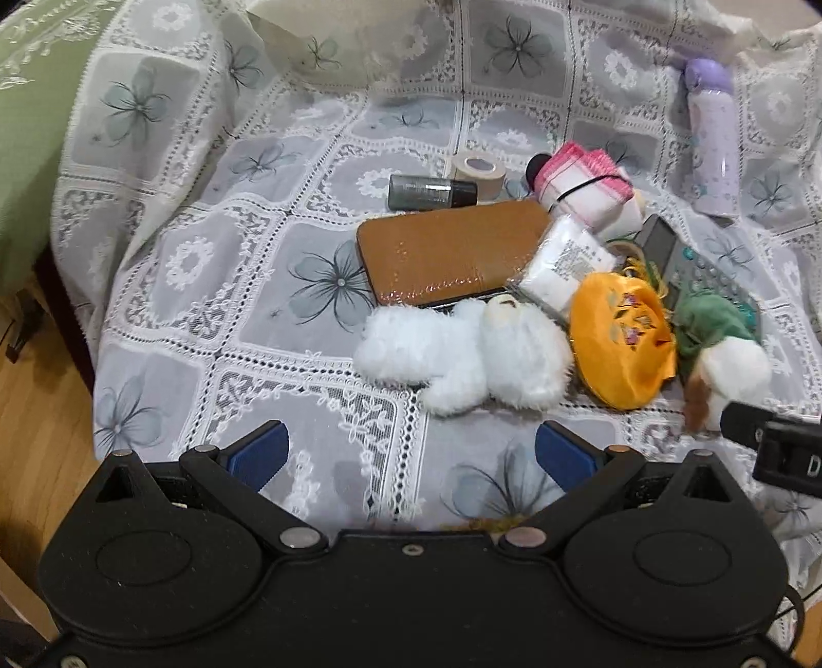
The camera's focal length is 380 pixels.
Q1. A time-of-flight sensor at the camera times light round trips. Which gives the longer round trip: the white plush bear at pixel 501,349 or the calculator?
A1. the calculator

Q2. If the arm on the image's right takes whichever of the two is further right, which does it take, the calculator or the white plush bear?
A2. the calculator

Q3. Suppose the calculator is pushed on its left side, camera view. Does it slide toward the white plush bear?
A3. no

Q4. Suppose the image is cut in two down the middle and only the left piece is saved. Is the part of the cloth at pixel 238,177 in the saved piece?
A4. yes

